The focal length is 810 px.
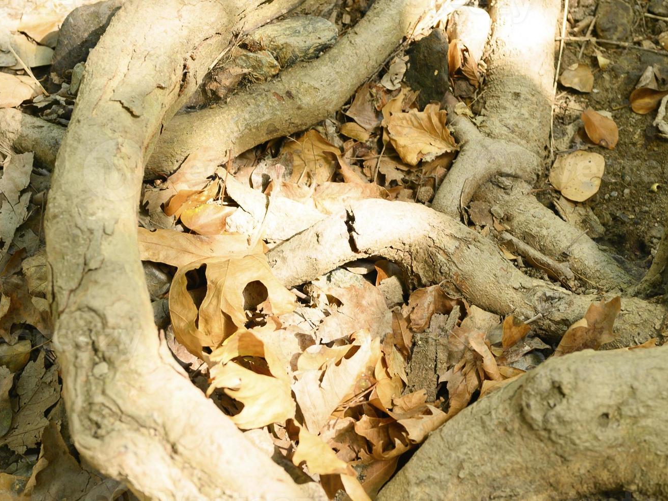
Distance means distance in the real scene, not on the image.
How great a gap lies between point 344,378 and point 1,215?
1.40m

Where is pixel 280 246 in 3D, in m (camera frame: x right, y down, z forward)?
(-0.18, -0.01, 2.76)

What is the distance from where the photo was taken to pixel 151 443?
1.79 meters

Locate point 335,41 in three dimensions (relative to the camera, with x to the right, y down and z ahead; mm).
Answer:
(7, -858, 3313)

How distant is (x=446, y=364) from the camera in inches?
98.8

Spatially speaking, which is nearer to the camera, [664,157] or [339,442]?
[339,442]

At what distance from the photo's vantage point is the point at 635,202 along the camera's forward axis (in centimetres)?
321

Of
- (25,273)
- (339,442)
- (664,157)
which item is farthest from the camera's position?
(664,157)

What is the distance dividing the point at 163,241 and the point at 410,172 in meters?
1.04

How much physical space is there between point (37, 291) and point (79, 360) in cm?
91

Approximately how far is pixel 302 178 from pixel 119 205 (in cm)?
104

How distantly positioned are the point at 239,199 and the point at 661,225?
1632 millimetres

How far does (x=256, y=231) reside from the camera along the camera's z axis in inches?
113

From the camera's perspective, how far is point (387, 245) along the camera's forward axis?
273 cm

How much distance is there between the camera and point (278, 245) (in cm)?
281

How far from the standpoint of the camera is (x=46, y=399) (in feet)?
8.68

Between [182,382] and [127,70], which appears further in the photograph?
[127,70]

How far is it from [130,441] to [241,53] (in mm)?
1838

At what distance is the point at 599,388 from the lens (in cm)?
177

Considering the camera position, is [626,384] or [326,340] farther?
[326,340]

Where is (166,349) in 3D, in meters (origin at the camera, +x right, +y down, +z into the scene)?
(-0.40, 0.24, 1.97)

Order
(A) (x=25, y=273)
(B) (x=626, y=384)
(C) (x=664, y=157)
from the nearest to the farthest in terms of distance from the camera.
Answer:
(B) (x=626, y=384), (A) (x=25, y=273), (C) (x=664, y=157)

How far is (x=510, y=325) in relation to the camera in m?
2.55
